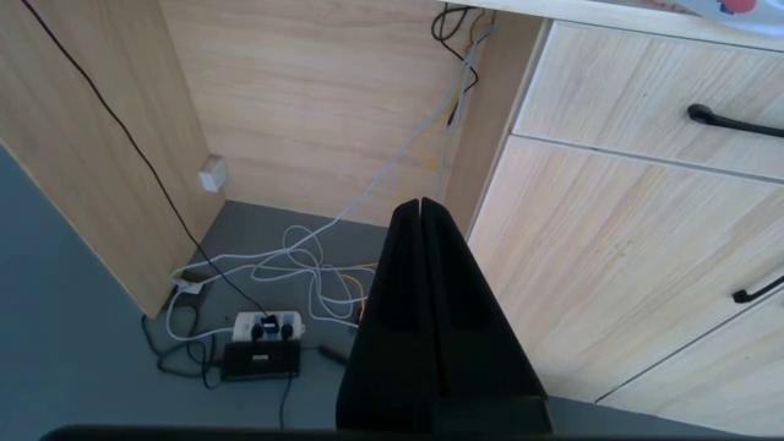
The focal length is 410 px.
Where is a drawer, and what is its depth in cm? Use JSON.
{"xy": [619, 79], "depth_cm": 39.3}
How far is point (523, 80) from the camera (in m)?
0.428
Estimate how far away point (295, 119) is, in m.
1.065
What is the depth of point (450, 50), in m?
0.863
